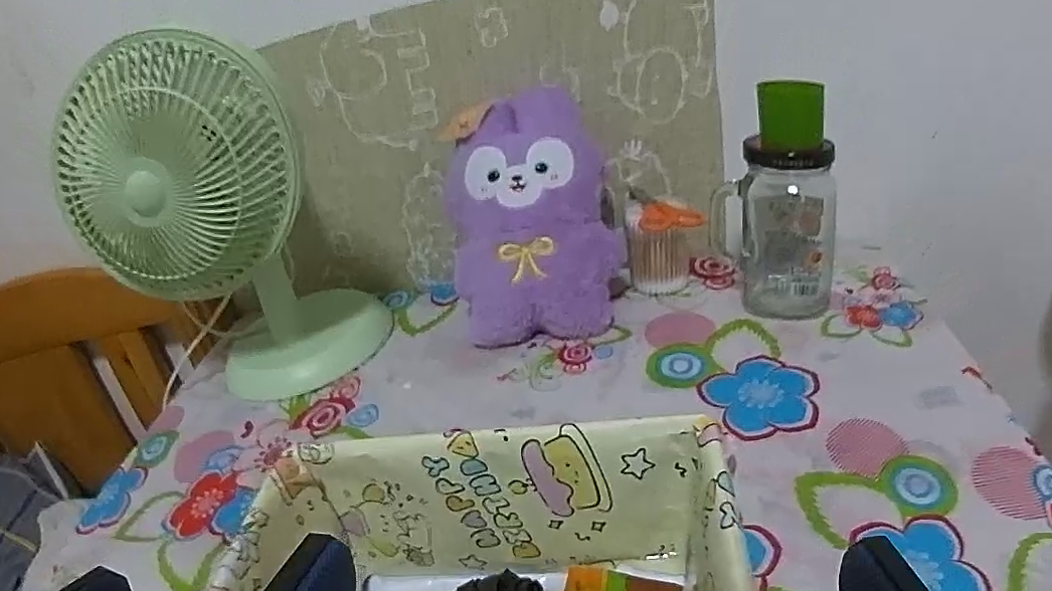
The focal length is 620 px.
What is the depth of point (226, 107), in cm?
32.2
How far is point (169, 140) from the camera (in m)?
0.315
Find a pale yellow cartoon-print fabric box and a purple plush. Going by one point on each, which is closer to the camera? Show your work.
Pale yellow cartoon-print fabric box: pixel (547, 499), depth ≈ 26.2 cm
Purple plush: pixel (536, 254), depth ≈ 46.9 cm
Depths: 26.2 < 46.9
Closer to the camera: pale yellow cartoon-print fabric box
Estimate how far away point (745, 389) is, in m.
0.417
